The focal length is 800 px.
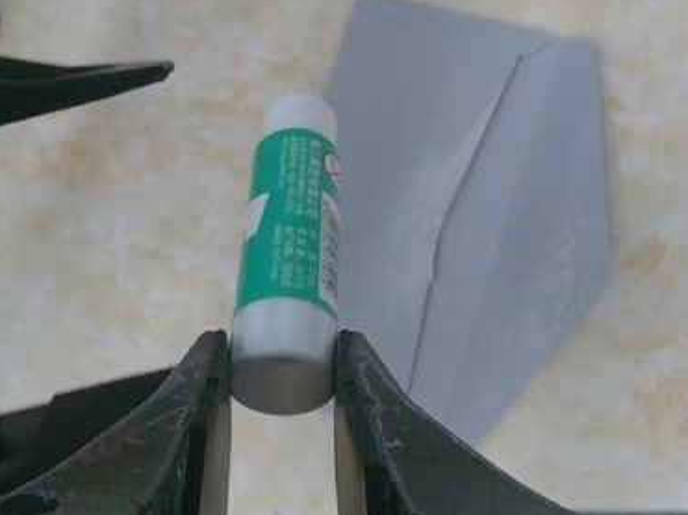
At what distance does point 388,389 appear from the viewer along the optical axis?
112 mm

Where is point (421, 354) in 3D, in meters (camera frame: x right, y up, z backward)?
(0.039, -0.049, -0.413)

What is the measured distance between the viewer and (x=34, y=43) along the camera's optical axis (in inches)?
19.30

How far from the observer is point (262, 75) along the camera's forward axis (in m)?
0.447

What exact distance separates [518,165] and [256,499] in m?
0.349

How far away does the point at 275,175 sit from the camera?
0.540 feet

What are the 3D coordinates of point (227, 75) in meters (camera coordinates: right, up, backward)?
(-0.067, 0.104, -0.453)

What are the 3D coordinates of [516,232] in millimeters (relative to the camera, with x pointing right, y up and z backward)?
(84, 13, -399)

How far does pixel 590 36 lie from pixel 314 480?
1.204ft

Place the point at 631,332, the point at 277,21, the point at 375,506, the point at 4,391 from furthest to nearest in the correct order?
1. the point at 4,391
2. the point at 277,21
3. the point at 631,332
4. the point at 375,506

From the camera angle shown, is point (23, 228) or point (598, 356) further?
point (23, 228)

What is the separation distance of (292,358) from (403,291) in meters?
0.295

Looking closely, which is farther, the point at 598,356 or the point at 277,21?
the point at 277,21

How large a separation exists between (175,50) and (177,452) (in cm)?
41.0

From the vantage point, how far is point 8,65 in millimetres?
195

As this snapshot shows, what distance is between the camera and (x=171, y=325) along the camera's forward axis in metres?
0.455

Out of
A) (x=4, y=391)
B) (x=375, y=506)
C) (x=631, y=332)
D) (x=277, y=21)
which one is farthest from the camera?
(x=4, y=391)

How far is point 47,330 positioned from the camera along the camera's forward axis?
478 millimetres

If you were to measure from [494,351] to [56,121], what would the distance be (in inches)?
11.57

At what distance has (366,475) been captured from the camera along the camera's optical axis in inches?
3.25

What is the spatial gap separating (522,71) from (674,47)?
2.82 inches

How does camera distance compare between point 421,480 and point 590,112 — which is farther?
point 590,112

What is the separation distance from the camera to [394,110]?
0.423 metres
